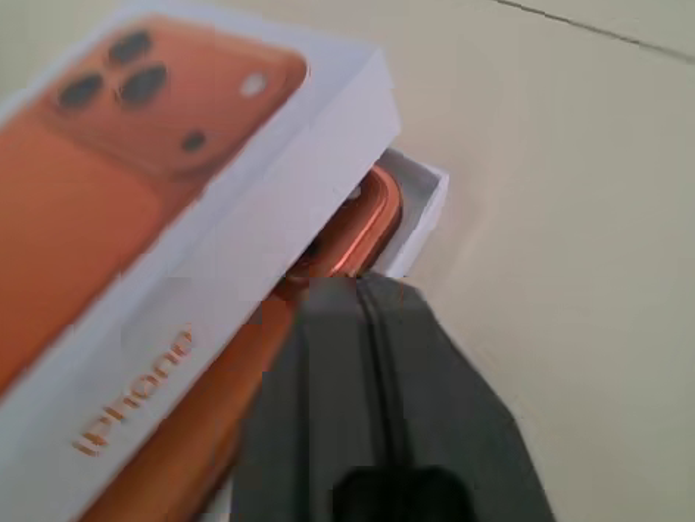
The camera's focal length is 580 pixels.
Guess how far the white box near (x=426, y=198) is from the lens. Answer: around 15.4 centimetres
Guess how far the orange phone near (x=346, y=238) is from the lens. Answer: around 14.1 centimetres
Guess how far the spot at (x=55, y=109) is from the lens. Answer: around 14.6 centimetres
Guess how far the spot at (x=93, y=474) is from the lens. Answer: around 10.9 centimetres
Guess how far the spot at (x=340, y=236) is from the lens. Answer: around 14.2 centimetres
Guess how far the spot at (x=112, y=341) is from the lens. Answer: around 10.5 centimetres
